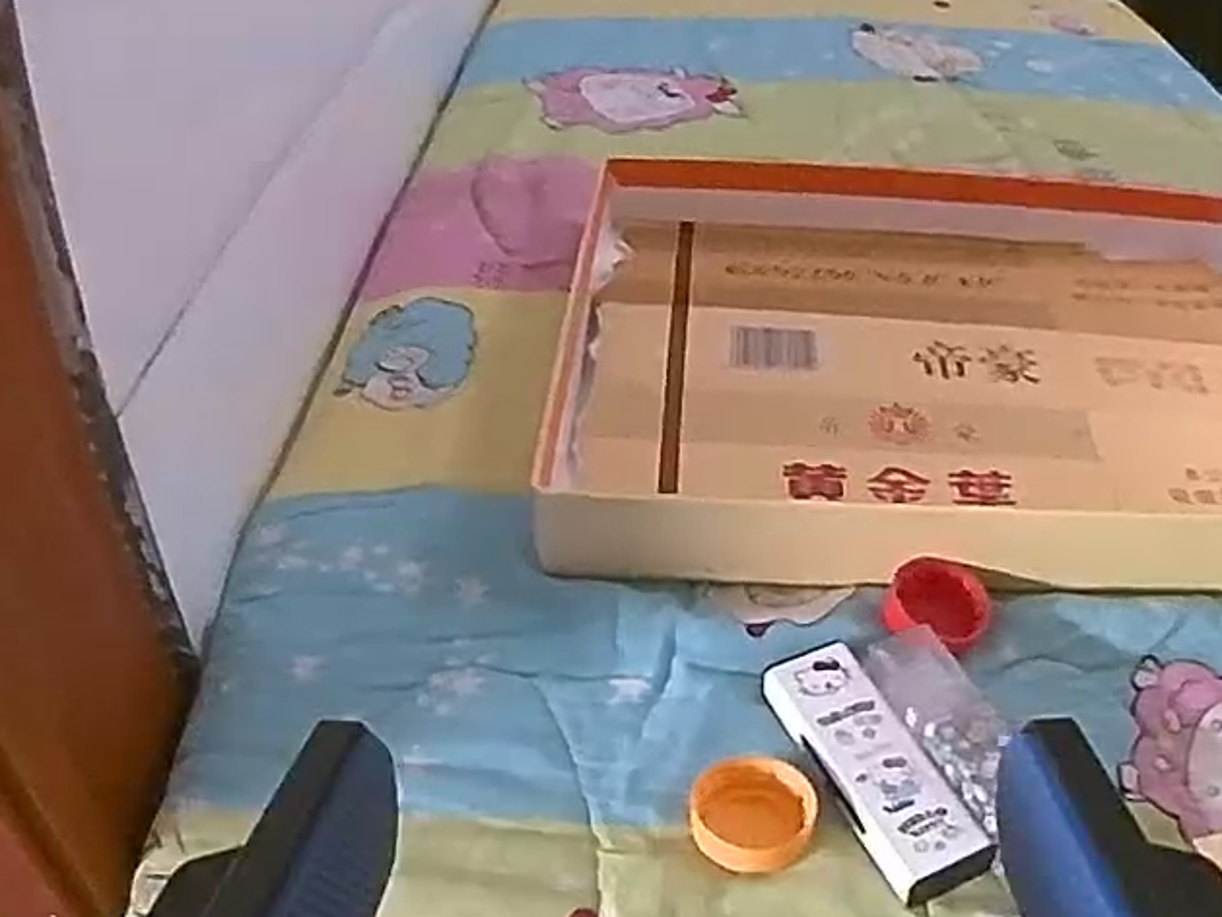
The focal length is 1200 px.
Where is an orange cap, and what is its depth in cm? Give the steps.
Location: (756, 818)
Edges: (686, 816), (820, 816)
Size in pixels = 820 - 686 = 134 px
True size ≈ 3.3 cm
Depth = focal length · true size / size in pixels = 1200 · 3.3 / 134 = 29.6 cm
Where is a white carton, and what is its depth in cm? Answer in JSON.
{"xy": [882, 776], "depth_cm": 28.7}
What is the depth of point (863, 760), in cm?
29.1
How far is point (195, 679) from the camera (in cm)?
32.6
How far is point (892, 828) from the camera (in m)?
0.274
